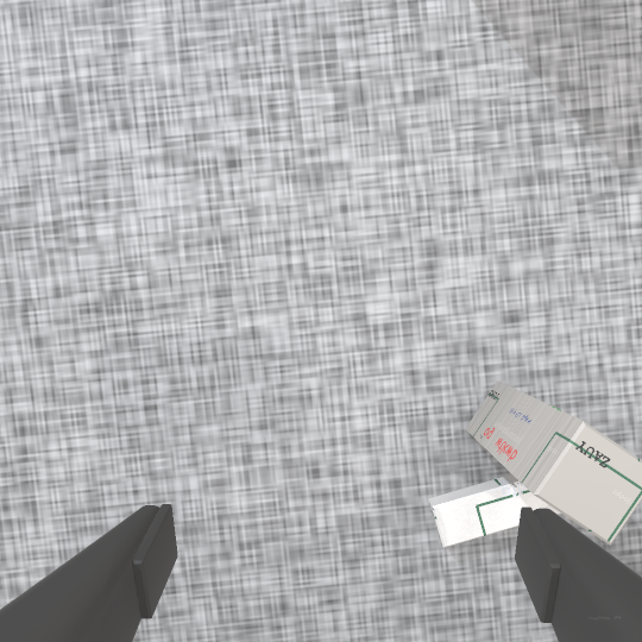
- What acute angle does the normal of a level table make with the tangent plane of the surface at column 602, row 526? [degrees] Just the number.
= 90
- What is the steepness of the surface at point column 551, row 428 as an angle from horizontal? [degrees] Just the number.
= 90
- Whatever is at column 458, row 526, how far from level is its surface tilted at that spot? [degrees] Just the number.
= 0
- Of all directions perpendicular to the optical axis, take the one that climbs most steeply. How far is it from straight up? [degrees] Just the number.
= 87
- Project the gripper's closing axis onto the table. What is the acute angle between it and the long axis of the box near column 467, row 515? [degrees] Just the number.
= 16
